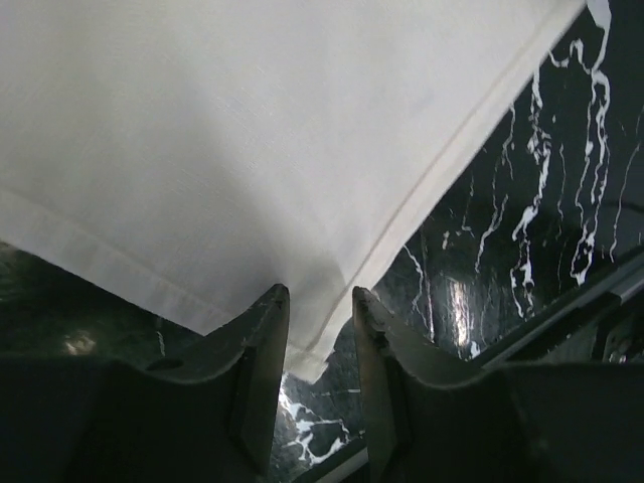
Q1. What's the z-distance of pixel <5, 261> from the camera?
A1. Roughly 0.107 meters.

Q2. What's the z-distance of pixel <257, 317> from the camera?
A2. Roughly 0.107 meters.

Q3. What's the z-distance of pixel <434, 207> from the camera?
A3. Roughly 0.179 meters.

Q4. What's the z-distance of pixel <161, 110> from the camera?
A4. Roughly 0.109 meters.

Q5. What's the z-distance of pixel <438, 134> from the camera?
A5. Roughly 0.162 meters.

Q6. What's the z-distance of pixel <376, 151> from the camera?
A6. Roughly 0.150 meters.

